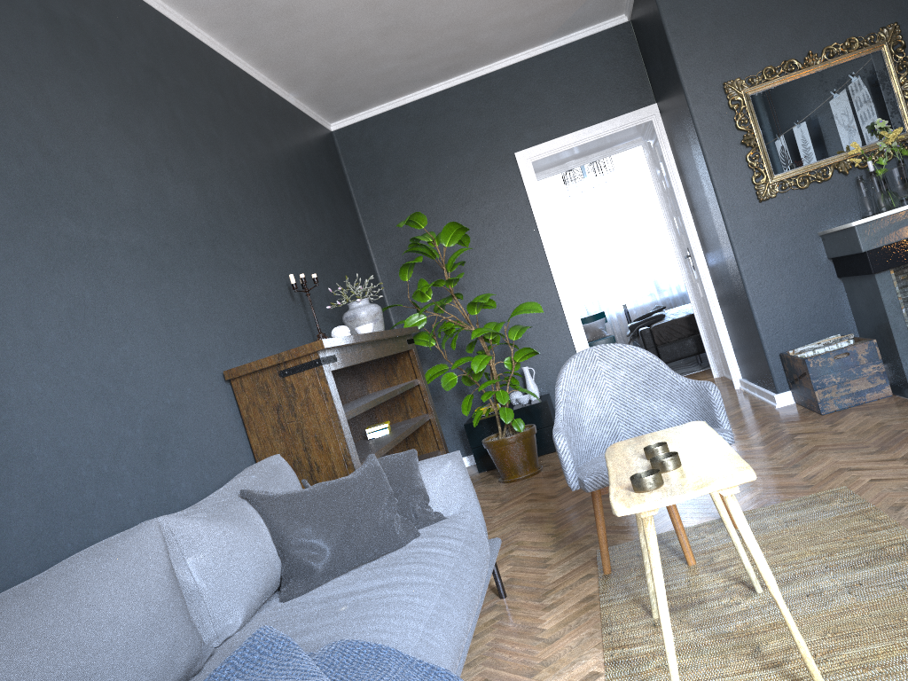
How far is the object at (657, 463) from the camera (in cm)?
193.1
